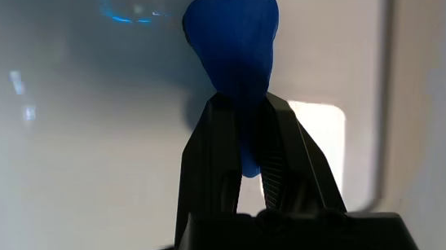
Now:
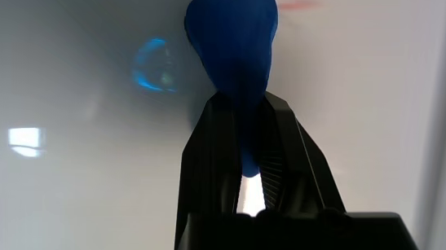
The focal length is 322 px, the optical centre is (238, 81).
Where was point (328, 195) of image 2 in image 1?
on the gripper
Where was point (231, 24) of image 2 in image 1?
moved
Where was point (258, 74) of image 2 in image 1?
moved
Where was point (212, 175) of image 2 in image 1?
on the gripper
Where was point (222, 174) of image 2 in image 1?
on the gripper
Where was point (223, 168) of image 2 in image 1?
on the gripper
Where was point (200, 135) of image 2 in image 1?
on the gripper
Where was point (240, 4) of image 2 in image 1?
moved
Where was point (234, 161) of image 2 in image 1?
on the gripper
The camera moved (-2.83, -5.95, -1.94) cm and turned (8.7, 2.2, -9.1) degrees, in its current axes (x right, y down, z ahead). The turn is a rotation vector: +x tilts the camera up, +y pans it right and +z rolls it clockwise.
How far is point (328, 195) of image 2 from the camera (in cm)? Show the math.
Match in image 1: it moves with the camera, so can't triangulate
Depth: about 8.4 cm
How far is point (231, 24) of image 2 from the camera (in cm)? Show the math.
Match in image 1: it moved, so can't triangulate
Depth: about 12.4 cm
